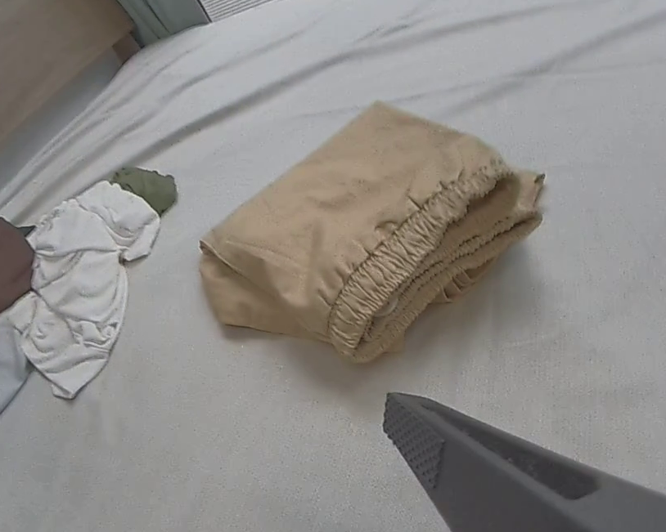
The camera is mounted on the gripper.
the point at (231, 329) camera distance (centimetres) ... 36.6
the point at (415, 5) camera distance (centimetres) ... 67.5
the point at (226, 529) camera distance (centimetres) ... 25.7
